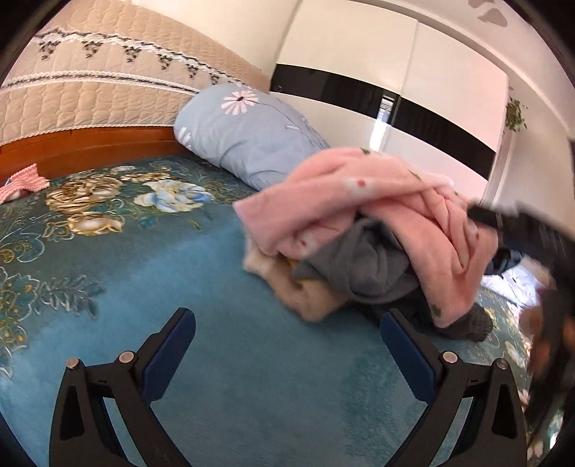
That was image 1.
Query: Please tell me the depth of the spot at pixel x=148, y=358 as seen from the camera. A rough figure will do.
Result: about 6 centimeters
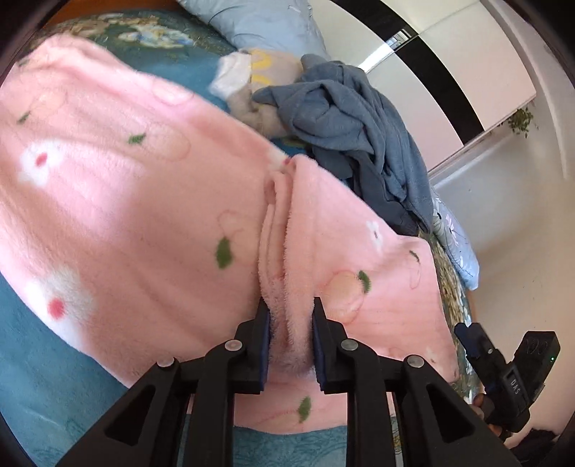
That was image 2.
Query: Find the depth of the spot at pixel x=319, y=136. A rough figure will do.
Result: about 22 centimeters
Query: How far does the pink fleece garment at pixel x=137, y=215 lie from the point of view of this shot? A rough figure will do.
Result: about 9 centimeters
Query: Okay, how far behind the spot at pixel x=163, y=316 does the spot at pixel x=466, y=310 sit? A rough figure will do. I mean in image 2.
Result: about 61 centimeters
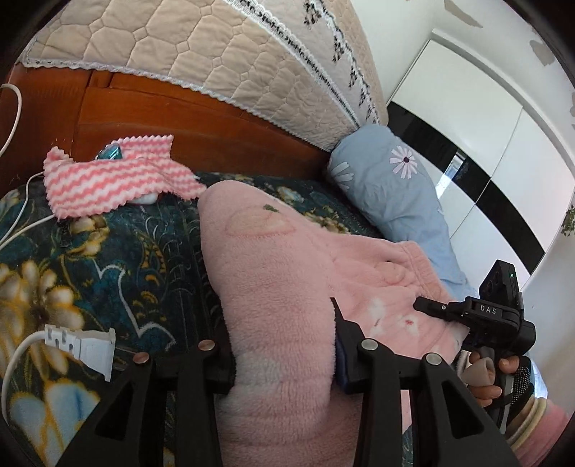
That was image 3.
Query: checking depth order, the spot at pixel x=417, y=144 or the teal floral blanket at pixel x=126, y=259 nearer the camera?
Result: the teal floral blanket at pixel x=126, y=259
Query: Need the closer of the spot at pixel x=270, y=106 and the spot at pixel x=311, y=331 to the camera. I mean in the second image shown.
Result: the spot at pixel x=311, y=331
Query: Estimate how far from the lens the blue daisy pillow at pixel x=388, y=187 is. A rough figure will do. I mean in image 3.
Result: about 65 centimeters
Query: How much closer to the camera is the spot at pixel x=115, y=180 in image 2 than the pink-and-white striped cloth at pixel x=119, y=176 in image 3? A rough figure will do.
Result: 9 centimeters
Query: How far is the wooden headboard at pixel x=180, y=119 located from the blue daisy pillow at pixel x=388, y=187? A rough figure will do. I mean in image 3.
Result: about 63 centimeters
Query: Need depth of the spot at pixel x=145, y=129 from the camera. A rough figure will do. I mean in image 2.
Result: about 11 centimeters
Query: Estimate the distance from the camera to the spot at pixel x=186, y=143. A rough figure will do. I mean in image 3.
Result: about 32 centimeters
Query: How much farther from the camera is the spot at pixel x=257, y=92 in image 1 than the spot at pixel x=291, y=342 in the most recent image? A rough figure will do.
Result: 59 centimeters
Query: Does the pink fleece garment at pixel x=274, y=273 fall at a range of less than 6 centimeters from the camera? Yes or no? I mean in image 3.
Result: no
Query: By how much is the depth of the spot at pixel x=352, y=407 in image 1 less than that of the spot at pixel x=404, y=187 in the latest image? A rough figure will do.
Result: 49 centimeters
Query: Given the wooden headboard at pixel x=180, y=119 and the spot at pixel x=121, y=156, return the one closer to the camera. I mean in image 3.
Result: the spot at pixel x=121, y=156
